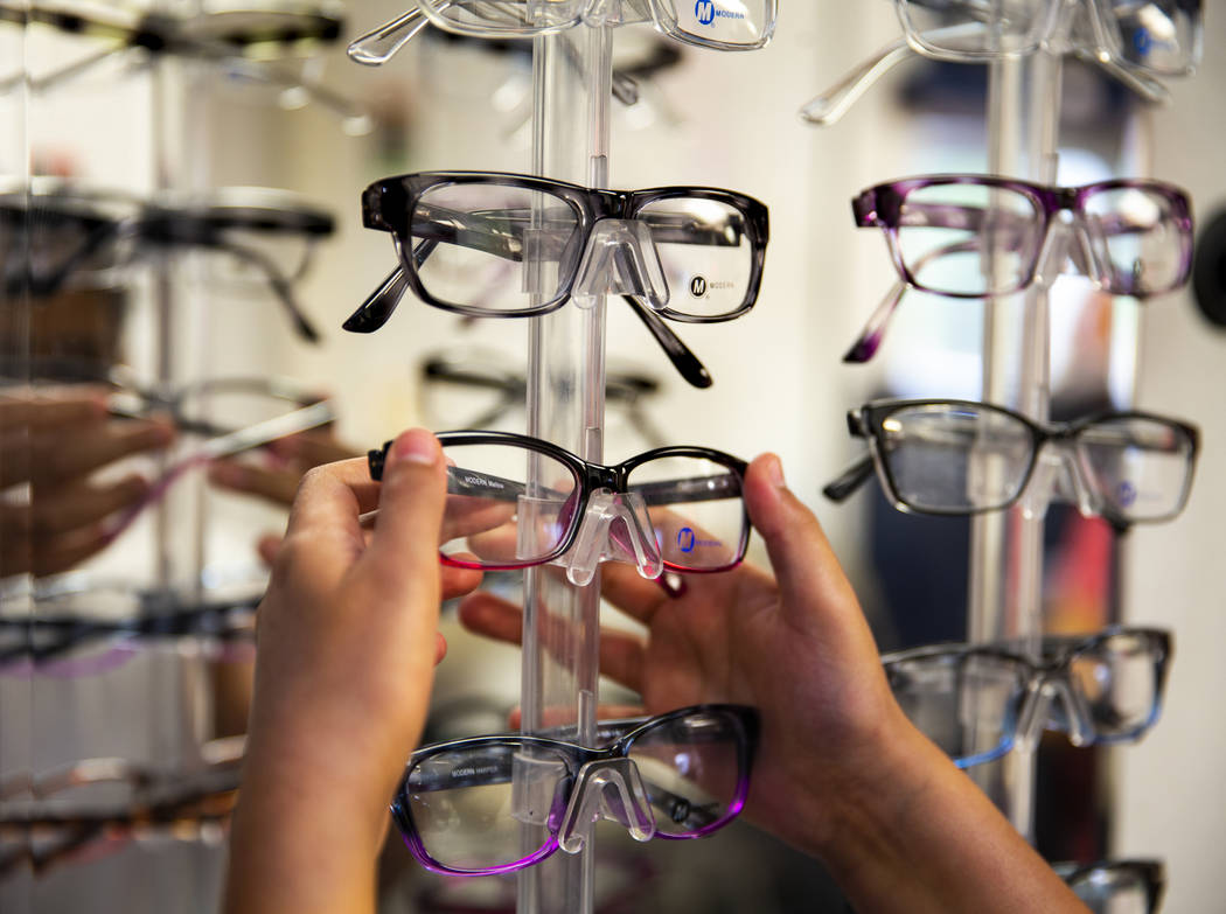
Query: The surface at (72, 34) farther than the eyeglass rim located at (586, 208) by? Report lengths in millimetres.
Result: approximately 225 millimeters
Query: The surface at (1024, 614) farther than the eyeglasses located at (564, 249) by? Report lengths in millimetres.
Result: approximately 177 millimeters
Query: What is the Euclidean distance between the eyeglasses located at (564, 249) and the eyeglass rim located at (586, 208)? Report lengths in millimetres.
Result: approximately 15 millimeters
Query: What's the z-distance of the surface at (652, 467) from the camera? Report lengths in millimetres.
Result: approximately 558 millimeters
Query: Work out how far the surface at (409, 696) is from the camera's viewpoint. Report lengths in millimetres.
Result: approximately 465 millimeters
